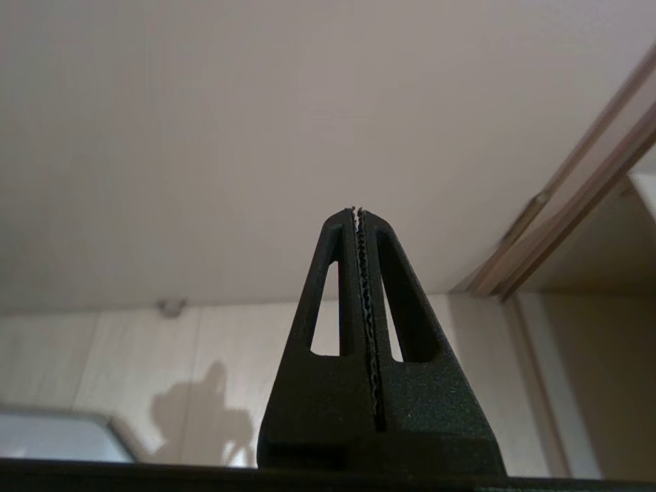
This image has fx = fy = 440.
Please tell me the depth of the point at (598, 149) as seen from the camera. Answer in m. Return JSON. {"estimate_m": 0.591}
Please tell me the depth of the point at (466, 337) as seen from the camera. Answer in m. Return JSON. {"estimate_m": 0.923}
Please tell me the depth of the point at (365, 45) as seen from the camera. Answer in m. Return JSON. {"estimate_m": 0.453}
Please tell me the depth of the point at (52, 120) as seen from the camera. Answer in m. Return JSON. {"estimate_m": 0.487}
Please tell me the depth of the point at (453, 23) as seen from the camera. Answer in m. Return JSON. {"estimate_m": 0.440}
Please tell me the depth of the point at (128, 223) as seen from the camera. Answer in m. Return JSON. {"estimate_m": 0.651}
